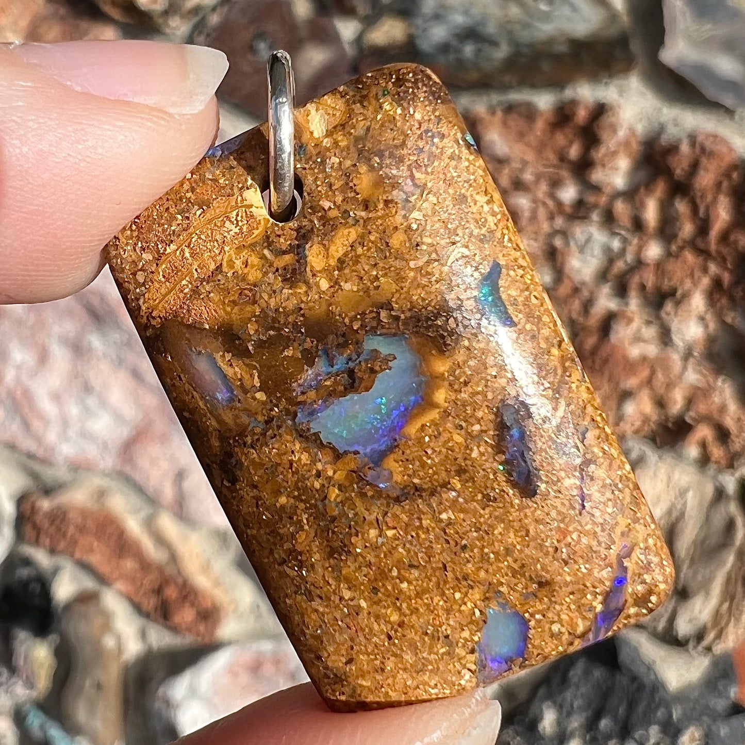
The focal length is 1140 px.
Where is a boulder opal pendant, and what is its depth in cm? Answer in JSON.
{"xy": [390, 404], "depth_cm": 6.5}
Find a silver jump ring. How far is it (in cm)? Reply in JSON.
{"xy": [281, 134], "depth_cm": 6.4}
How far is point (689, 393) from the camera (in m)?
0.077
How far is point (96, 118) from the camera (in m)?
0.070
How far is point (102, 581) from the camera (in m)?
0.092
